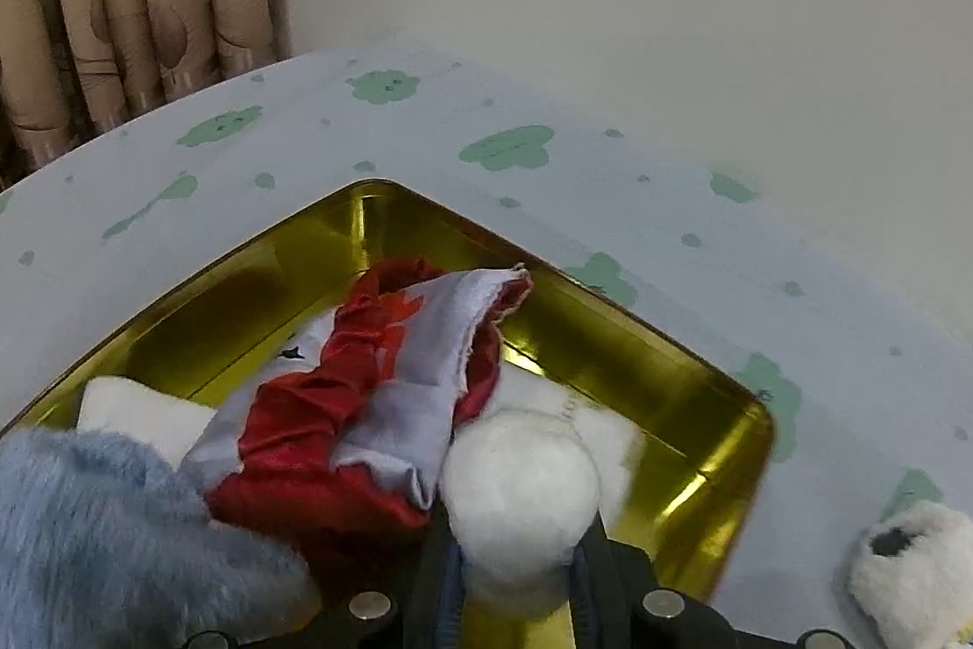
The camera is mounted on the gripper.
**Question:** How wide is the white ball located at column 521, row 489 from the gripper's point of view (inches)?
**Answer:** Around 1.1 inches

